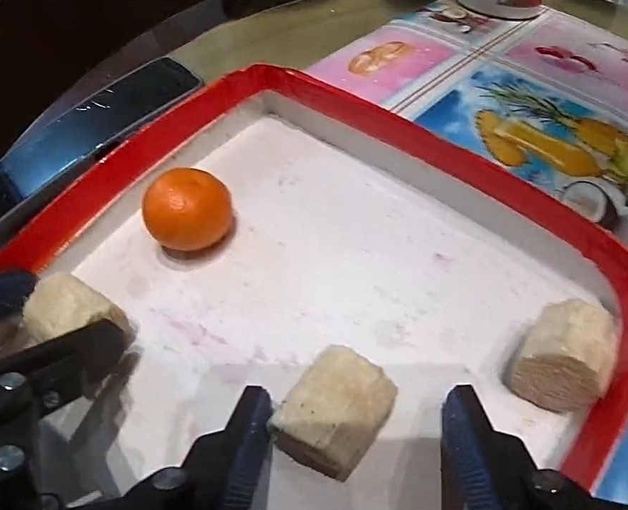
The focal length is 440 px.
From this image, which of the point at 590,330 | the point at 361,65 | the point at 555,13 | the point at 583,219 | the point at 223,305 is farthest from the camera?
the point at 555,13

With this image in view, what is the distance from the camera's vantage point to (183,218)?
150 millimetres

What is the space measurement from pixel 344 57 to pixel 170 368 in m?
0.216

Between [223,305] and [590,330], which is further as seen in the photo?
[223,305]

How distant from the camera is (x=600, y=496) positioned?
9.9 centimetres

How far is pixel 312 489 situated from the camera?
114 mm

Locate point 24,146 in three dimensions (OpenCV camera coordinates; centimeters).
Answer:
(-20.0, -7.7, 24.6)

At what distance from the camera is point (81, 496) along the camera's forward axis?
117mm

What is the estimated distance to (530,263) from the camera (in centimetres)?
14.8

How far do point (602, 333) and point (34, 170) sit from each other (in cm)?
29.1

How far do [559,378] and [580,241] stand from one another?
0.170 ft

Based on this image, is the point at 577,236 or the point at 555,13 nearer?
the point at 577,236

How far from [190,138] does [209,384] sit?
116mm

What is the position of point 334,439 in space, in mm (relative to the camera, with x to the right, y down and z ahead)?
(5, 48, 107)

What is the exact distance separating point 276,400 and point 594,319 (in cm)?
9.8

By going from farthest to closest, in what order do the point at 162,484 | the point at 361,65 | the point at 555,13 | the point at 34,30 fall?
the point at 34,30, the point at 555,13, the point at 361,65, the point at 162,484

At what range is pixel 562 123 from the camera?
0.675ft

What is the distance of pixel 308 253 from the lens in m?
0.163

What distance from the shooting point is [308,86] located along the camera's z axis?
18.5cm

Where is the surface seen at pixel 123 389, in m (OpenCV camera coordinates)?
(-0.068, 0.046, 0.139)

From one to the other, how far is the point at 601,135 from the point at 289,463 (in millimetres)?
225

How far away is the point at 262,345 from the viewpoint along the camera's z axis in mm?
143

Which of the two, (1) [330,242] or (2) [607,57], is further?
(2) [607,57]
